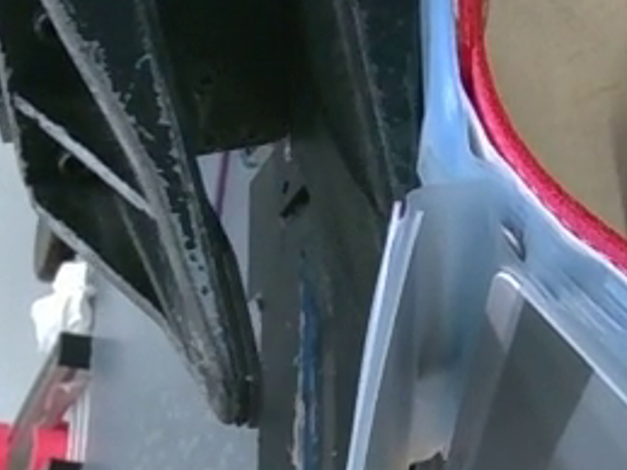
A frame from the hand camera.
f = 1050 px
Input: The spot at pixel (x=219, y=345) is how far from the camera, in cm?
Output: 16.8cm.
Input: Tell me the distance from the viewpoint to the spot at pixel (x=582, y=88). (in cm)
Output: 28.3cm.
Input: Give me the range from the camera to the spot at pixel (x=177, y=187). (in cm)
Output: 17.0cm.
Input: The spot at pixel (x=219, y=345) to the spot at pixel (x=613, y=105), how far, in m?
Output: 0.145m.
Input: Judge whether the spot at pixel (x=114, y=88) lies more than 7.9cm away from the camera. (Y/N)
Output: Y.
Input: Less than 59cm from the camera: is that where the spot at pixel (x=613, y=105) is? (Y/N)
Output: Y.
